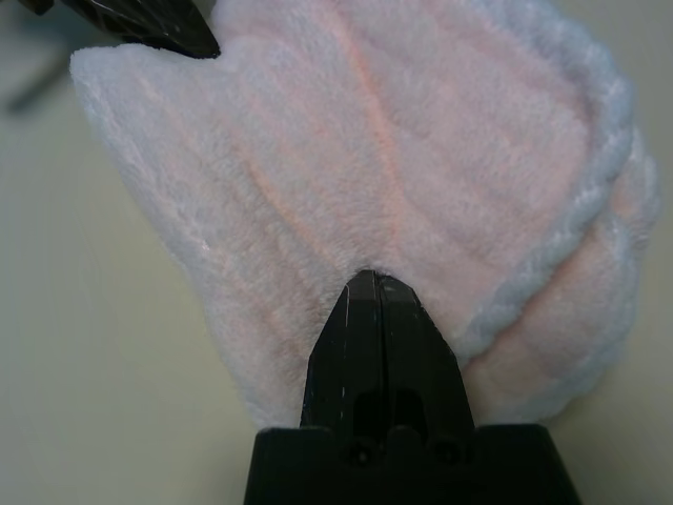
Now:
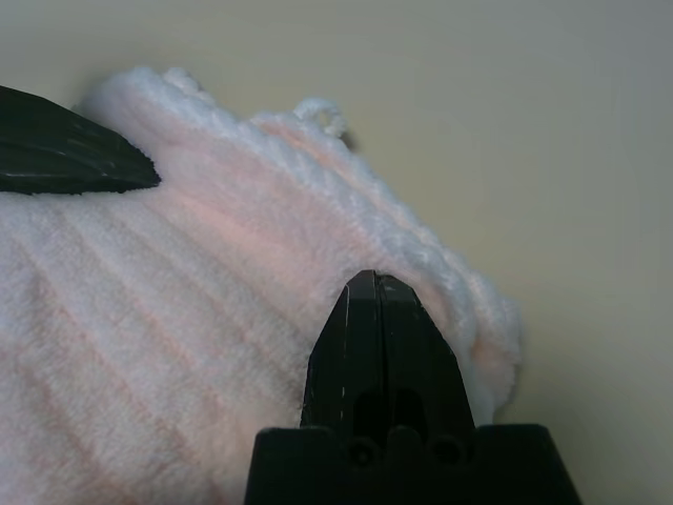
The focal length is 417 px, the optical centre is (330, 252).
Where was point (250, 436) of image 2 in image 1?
hidden
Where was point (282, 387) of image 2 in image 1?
hidden
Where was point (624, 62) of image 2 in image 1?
out of view
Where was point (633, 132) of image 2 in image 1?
out of view
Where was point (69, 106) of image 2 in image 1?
out of view
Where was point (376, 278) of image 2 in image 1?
on the gripper
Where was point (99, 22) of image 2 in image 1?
out of view
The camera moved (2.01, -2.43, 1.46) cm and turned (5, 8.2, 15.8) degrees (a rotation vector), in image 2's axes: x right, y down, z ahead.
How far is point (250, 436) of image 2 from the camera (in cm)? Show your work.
In image 1: hidden, so can't triangulate
Depth ≈ 14.0 cm
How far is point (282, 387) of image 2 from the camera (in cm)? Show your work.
In image 1: hidden, so can't triangulate
Depth ≈ 14.9 cm
